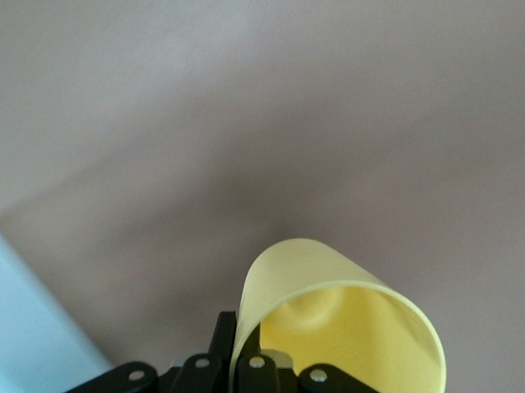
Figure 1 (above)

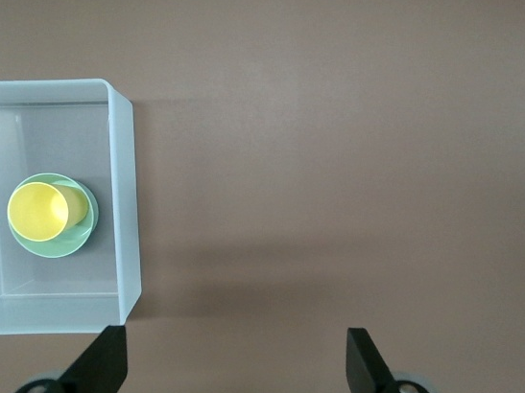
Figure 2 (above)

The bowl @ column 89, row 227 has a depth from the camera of 530 mm.
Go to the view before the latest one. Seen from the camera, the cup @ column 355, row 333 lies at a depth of 203 mm.
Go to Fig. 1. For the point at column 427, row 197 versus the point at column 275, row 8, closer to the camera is the point at column 275, row 8.
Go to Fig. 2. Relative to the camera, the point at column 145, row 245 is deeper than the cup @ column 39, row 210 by 89 mm.
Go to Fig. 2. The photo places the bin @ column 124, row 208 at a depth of 493 mm.
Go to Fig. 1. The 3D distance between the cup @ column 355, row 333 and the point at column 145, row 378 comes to 130 mm.
